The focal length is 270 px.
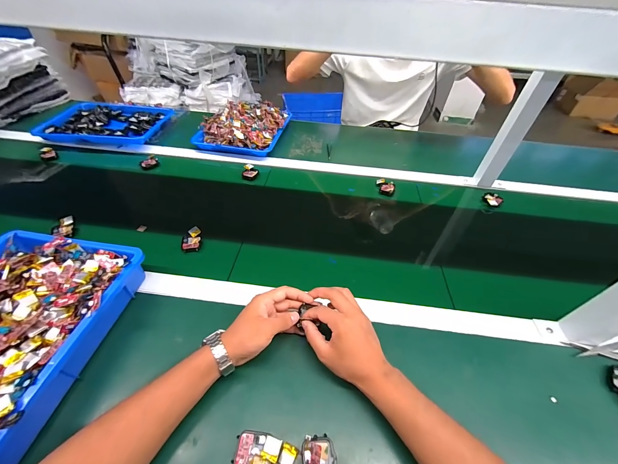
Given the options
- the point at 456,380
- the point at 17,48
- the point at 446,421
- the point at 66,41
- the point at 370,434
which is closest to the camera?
the point at 446,421

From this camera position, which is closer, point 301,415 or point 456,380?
point 301,415

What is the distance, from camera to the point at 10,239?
42.8 cm

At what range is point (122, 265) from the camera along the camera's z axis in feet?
1.36

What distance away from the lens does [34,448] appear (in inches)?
12.12

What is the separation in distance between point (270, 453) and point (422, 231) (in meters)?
0.93

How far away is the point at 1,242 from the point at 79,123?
505 millimetres

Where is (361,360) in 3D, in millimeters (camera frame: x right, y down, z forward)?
(65, 158, 327)

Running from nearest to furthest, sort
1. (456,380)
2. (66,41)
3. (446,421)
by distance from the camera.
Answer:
(446,421), (456,380), (66,41)

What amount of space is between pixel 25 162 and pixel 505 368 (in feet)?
4.39

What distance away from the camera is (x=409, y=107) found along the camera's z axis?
978 mm

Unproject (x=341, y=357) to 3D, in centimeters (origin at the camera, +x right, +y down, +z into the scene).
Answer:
(4.1, 15.9, 33.6)

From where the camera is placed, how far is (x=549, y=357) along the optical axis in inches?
15.76

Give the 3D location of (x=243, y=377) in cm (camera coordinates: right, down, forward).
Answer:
(-9.0, 20.2, 36.8)

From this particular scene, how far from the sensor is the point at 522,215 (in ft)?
2.80

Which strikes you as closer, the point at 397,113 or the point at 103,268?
the point at 103,268

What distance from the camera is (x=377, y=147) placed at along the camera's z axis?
3.469ft

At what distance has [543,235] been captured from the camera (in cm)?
79.0

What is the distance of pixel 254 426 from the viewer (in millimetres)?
336

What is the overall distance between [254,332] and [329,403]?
0.461 ft

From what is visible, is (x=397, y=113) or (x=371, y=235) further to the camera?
(x=371, y=235)

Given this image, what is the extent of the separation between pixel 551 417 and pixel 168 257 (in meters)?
0.64

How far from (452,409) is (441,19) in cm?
46.3
